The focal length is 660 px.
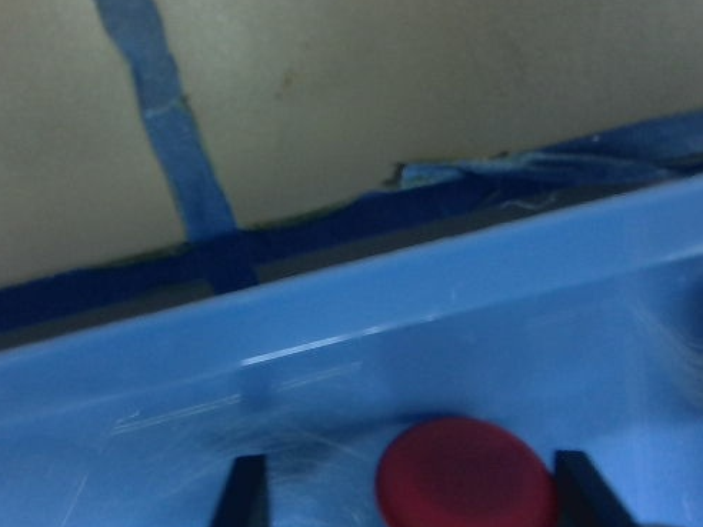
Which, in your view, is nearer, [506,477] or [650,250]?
[650,250]

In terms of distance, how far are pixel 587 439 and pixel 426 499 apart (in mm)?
51

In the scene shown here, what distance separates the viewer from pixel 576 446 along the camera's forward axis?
6.28 inches

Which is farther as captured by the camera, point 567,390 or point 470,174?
point 567,390

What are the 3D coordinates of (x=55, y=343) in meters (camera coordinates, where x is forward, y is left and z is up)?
(0.113, 0.050, -0.014)

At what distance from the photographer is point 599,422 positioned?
0.513 feet

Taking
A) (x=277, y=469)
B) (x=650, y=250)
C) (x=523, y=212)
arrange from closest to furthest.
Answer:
1. (x=650, y=250)
2. (x=523, y=212)
3. (x=277, y=469)

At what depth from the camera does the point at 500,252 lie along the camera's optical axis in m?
0.107

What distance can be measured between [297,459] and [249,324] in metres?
0.055

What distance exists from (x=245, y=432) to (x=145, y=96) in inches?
3.00

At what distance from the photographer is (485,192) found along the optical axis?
0.129 metres

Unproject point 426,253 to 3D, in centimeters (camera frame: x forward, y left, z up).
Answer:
(10.6, -1.2, 0.2)

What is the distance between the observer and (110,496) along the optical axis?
15.5cm

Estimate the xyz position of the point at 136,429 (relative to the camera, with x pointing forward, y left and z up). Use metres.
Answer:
(0.146, 0.047, -0.036)

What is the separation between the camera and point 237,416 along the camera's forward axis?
0.147 meters

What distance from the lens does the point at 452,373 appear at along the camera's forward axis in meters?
0.146

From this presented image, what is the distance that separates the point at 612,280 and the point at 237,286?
7.8cm

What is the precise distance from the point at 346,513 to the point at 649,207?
0.104 metres

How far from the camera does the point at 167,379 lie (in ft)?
0.383

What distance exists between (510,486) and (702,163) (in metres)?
0.074

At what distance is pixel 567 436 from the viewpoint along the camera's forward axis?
158mm

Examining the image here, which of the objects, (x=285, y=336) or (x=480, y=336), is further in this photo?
(x=480, y=336)

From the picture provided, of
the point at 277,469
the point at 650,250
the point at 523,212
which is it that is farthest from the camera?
the point at 277,469
